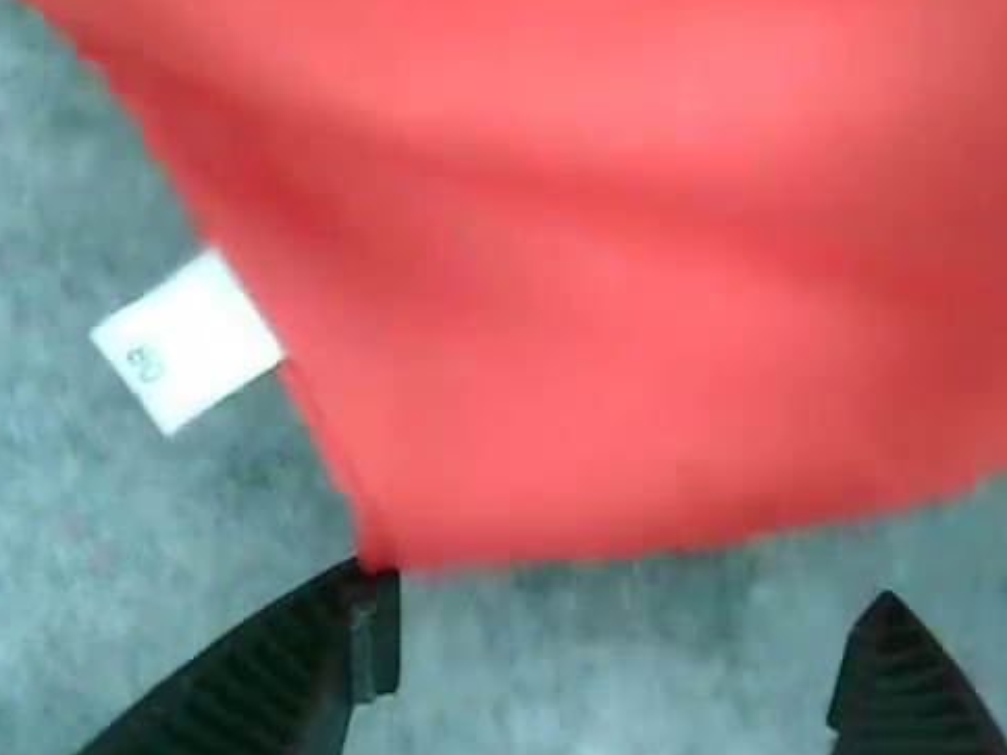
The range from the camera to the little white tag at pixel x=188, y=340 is 0.134 m.
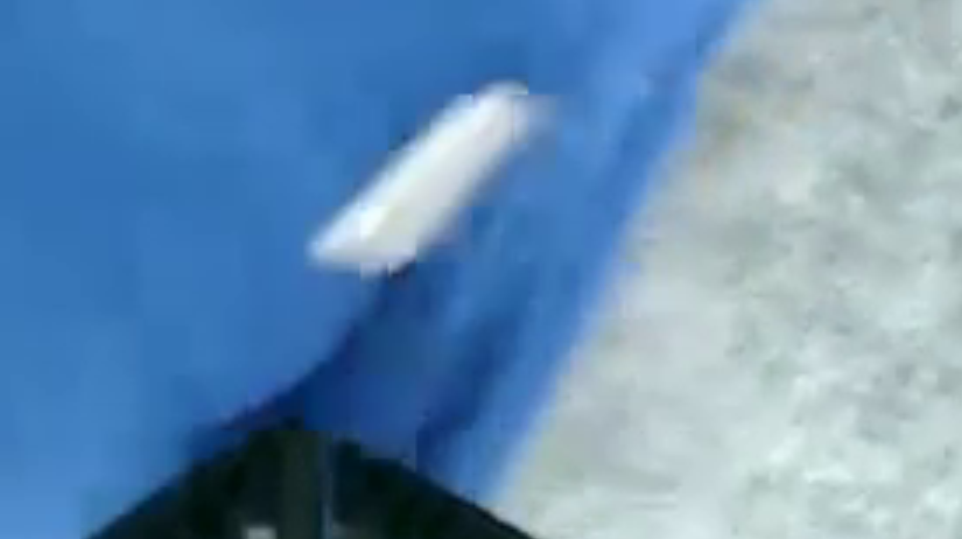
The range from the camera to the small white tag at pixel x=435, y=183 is 0.136 m.
